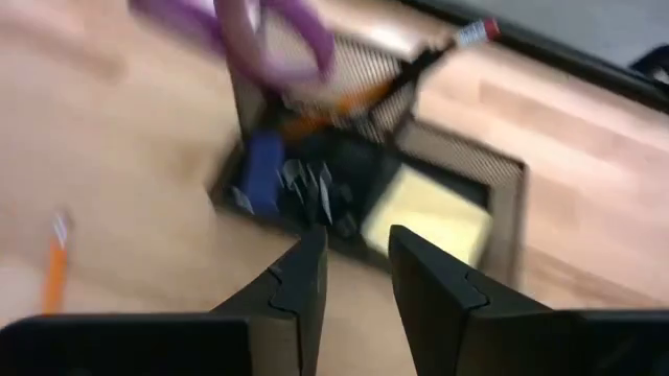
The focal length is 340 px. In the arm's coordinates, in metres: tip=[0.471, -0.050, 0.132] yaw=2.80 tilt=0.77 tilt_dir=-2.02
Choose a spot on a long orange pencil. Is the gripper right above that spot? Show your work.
Long orange pencil: at (54, 283)
Spot straight below the gripper: (326, 294)
Error right in the picture ≈ -0.176 m
Error up in the picture ≈ 0.002 m
Picture right, in the arm's axes = (cos(yaw), sin(yaw)) = (cos(2.80), sin(2.80)) = (-0.942, 0.335)
Picture up, in the arm's axes = (-sin(yaw), cos(yaw)) = (-0.335, -0.942)
Move = error right * picture right + error up * picture up = -0.176 * (-0.942, 0.335) + 0.002 * (-0.335, -0.942) = (0.165, -0.061) m
Goal = tip + move = (0.471, -0.050) + (0.165, -0.061) = (0.636, -0.111) m
Distance to move = sqrt(0.165^2 + (-0.061)^2) = 0.176 m
Lined up (within 0.02 m)? 0.176 >= 0.02, so no
